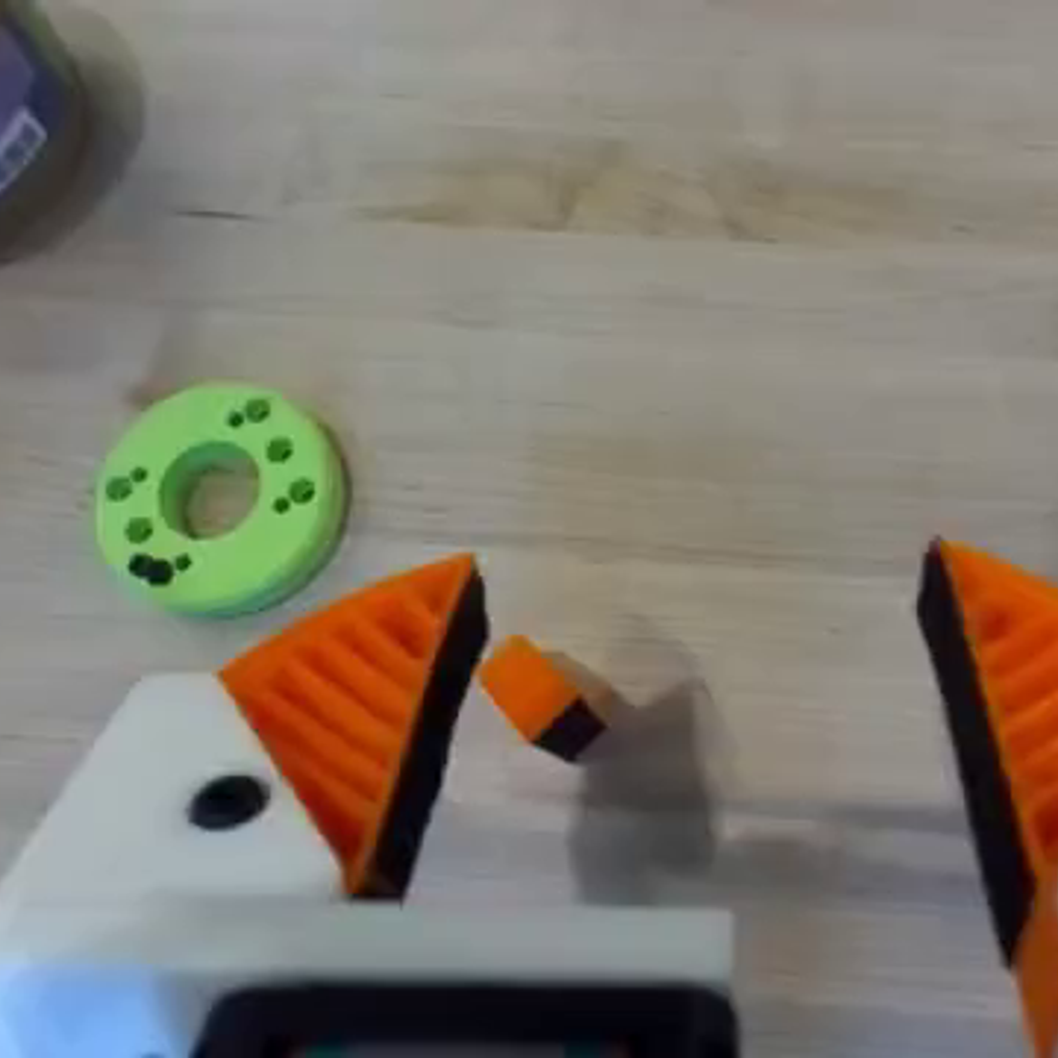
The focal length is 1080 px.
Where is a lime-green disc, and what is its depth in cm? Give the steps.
Pixel: (224, 574)
Endpoints: (146, 596), (295, 410)
Size in the image = √((295 - 146)² + (596 - 410)²) = 238 px
Real size ≈ 8.5 cm
Depth = focal length × real size / size in the image = 1080 × 8.5 / 238 = 38.6 cm
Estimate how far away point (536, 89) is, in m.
0.47
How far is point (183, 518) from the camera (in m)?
0.41
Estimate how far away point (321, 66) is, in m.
0.47
